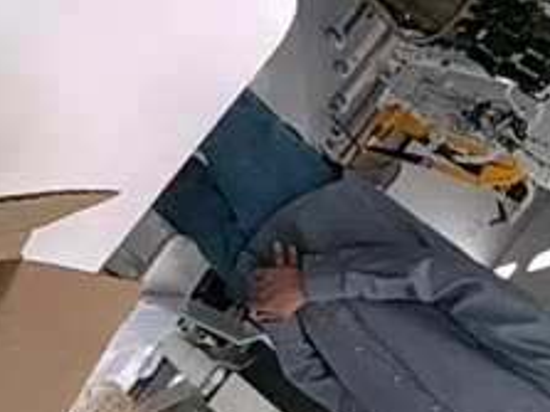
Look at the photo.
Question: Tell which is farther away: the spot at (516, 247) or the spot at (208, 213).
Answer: Between the spot at (516, 247) and the spot at (208, 213), the one lying at greater depth is the spot at (516, 247).

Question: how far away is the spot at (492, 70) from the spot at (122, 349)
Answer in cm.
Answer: Measured in 3D, the distance from the spot at (122, 349) to the spot at (492, 70) is 261.7 cm.

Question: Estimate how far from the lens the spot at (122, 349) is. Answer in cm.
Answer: The distance between the lens and the spot at (122, 349) is 117.4 cm.

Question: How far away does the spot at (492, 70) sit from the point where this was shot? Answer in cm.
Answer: The camera's distance to the spot at (492, 70) comes out to 306.0 cm.

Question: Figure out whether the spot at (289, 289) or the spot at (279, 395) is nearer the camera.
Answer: Of the spot at (279, 395) and the spot at (289, 289), the camera is closer to the spot at (289, 289).

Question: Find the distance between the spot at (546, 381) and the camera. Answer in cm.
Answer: The estimated depth of the spot at (546, 381) from the camera is 97.2 cm.

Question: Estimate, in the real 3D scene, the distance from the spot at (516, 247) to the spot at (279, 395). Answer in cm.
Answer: The distance separating the spot at (516, 247) and the spot at (279, 395) is roughly 448.5 cm.

